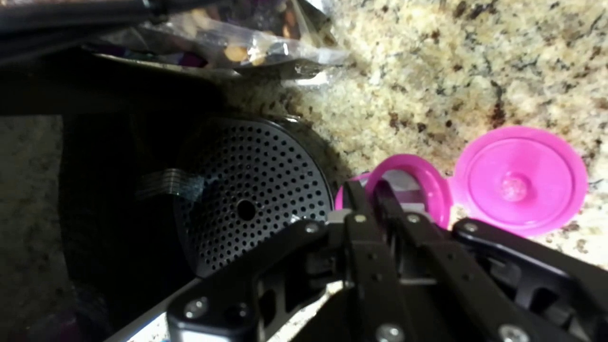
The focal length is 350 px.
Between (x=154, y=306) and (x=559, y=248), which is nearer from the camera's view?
(x=559, y=248)

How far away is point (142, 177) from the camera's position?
224 mm

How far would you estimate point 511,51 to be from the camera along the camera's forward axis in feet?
0.605

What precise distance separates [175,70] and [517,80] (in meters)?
0.208

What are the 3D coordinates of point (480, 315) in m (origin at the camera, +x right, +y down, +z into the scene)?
(0.037, 0.031, 0.075)

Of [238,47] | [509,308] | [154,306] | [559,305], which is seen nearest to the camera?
[509,308]

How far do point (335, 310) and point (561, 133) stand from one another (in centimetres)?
16.6

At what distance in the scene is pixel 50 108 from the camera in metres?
0.146

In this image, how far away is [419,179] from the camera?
0.165 m

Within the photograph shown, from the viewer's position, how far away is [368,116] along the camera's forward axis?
21.9 centimetres

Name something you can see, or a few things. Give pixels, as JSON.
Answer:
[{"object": "pink coffee capsule", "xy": [439, 192]}]

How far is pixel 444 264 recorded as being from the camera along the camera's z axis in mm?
96

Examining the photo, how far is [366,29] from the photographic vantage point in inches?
8.33

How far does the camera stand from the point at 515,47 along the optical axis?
18.4 centimetres

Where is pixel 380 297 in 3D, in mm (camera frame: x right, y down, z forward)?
(17, 29, 80)

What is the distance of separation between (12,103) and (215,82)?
0.458 ft

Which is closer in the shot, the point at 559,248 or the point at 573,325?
the point at 573,325

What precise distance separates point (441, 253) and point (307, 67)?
0.164m
